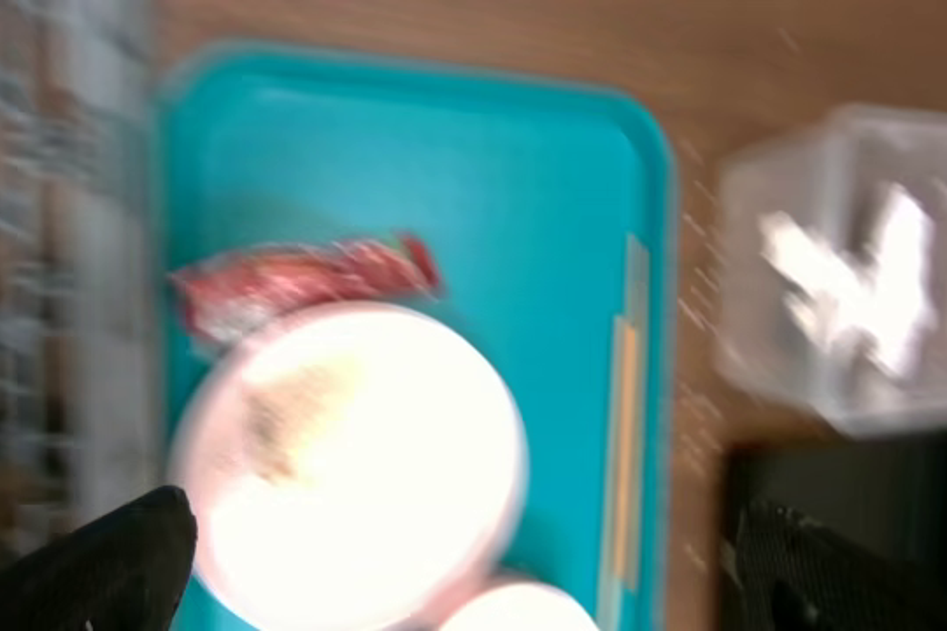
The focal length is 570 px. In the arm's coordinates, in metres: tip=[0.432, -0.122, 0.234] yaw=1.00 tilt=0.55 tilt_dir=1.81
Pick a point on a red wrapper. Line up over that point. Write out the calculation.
Red wrapper: pixel (249, 286)
Spot straight below the gripper: (302, 351)
Offset right in the picture ≈ -0.025 m
Offset up in the picture ≈ 0.034 m
Picture right, in the arm's axes = (cos(yaw), sin(yaw)) = (cos(1.00), sin(1.00)) = (0.540, 0.841)
Picture up, in the arm's axes = (-sin(yaw), cos(yaw)) = (-0.841, 0.540)
Move = offset right × picture right + offset up × picture up = -0.025 × (0.540, 0.841) + 0.034 × (-0.841, 0.540) = (-0.042, -0.003) m
New position = tip + move = (0.432, -0.122) + (-0.042, -0.003) = (0.390, -0.125) m
Distance to move = √((-0.042)² + (-0.003)²) = 0.042 m
Lined up already (within 0.02 m)? 0.042 ≥ 0.02, so no
